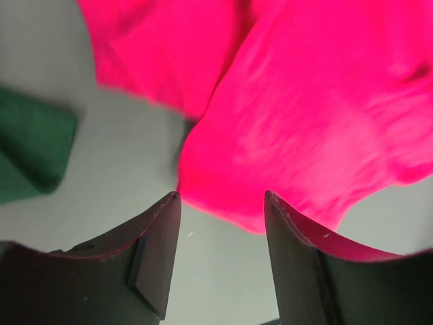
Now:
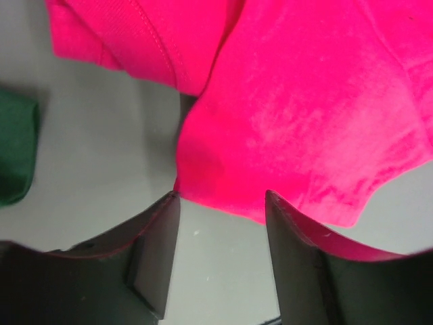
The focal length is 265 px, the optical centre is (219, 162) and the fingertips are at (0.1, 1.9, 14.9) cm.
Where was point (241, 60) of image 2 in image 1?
[234, 93]
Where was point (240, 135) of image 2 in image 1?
[231, 152]
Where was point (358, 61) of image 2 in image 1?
[327, 99]
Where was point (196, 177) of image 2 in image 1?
[195, 184]
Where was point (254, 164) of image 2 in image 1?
[242, 178]
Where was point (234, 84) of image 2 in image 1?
[226, 113]
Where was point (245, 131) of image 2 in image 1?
[235, 149]
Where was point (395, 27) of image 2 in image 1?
[356, 73]
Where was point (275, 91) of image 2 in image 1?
[260, 118]
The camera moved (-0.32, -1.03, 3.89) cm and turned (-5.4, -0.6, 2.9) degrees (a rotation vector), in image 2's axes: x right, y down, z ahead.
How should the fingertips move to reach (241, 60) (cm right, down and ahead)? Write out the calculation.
Match in image 1: (234, 93)
Lens distortion: small
With the camera's turn undone = (234, 93) rotated by (5.4, 0.6, -2.9) degrees = (233, 65)
Disparity in x = 233 - 241 = -8 px, too small to triangulate
Depth ≈ 13.3 cm
Right of the camera = (x - centre x) * depth / focal length = (241 - 219) * 13.3 / 265 = 1.1 cm
Down from the camera = (y - centre y) * depth / focal length = (60 - 162) * 13.3 / 265 = -5.1 cm
From the fingertips = (right, down, depth) - fingertips = (1.1, -5.1, 13.3) - (0.1, 1.9, 14.9) = (1.0, -7.0, -1.6) cm
If I closed now, would that point be between the fingertips? no
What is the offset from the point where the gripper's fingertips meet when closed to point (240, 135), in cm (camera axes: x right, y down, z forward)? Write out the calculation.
Match in image 1: (231, 152)
Lens distortion: small
With the camera's turn undone = (231, 152) rotated by (5.4, 0.6, -2.9) degrees = (233, 126)
Disparity in y = 126 - 135 = -9 px, too small to triangulate
Depth ≈ 15.5 cm
Right of the camera = (x - centre x) * depth / focal length = (240 - 219) * 15.5 / 265 = 1.2 cm
Down from the camera = (y - centre y) * depth / focal length = (135 - 162) * 15.5 / 265 = -1.6 cm
From the fingertips = (right, down, depth) - fingertips = (1.2, -1.6, 15.5) - (0.1, 1.9, 14.9) = (1.1, -3.5, 0.6) cm
If I closed now, would that point be between the fingertips? no
